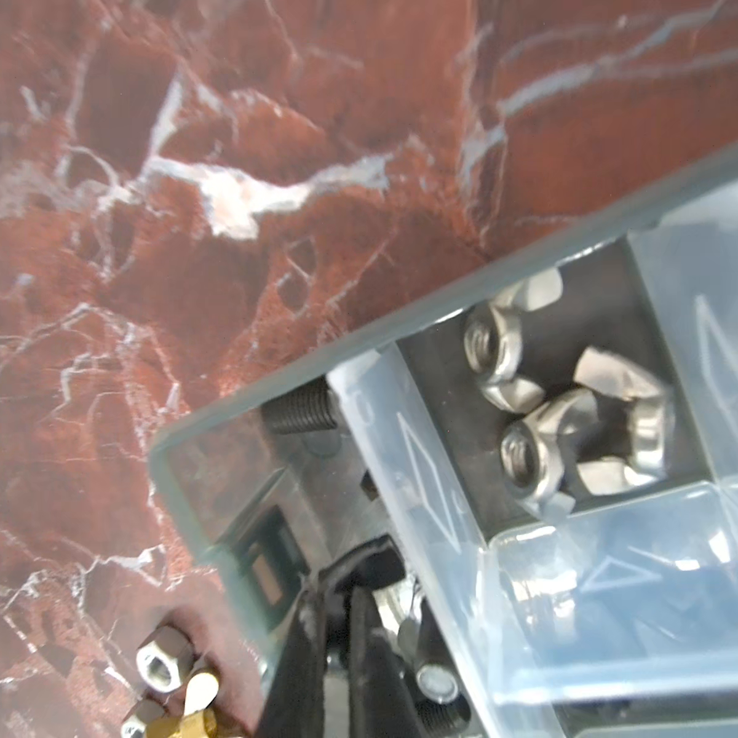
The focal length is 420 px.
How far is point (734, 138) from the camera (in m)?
0.096
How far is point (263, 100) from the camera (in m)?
0.129
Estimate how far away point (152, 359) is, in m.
0.168
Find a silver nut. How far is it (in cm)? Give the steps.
Pixel: (168, 652)
Edges: (145, 683), (186, 638)
Size in the image = √((186 − 145)² + (683 − 638)²) = 61 px
True size ≈ 2.9 cm
Depth = focal length × true size ÷ size in the image = 420 × 2.9 ÷ 61 = 20.0 cm
